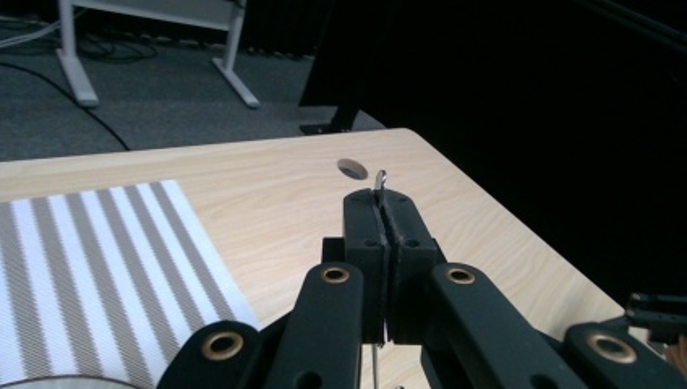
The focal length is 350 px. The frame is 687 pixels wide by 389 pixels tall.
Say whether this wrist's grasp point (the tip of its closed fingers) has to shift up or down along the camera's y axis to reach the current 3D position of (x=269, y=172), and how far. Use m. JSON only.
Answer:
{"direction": "up", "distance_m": 0.033}

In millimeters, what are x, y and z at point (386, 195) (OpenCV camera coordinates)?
(14, 0, 107)

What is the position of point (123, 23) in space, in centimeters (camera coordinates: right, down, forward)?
(-115.4, -90.3, 184.1)

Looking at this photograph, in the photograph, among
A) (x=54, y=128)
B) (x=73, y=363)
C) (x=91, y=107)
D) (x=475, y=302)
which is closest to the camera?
(x=475, y=302)

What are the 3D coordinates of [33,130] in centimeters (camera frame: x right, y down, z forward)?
(-103.9, -21.4, 117.1)

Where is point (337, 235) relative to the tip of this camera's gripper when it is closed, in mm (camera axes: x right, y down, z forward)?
(-15, 41, 286)

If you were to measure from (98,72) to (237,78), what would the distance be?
0.649 metres

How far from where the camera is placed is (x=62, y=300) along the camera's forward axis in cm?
24.1

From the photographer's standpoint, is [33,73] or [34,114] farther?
[33,73]

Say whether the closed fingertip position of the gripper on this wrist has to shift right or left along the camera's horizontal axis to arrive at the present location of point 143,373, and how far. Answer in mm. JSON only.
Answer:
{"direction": "left", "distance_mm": 141}

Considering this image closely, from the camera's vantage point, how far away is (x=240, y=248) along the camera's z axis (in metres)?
0.333

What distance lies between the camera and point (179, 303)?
0.271 m

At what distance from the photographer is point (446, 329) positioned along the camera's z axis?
63 millimetres

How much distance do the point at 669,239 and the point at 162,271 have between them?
3.916ft

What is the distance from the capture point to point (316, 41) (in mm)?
2623

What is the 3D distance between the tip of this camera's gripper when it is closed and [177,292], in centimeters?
22.8

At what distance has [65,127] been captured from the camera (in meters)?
1.238

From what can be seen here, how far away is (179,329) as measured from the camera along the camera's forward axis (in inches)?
10.11

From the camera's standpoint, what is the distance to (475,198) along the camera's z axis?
604 mm

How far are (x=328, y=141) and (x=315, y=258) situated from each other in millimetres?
239

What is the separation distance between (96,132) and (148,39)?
3.082 ft

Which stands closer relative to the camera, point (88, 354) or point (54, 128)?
point (88, 354)

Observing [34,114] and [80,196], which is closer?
[80,196]

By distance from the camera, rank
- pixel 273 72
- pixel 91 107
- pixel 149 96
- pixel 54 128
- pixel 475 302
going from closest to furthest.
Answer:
pixel 475 302 < pixel 54 128 < pixel 91 107 < pixel 149 96 < pixel 273 72

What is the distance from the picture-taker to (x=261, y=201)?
391 millimetres

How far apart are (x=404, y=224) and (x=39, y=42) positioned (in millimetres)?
2099

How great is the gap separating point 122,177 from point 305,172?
8.20 inches
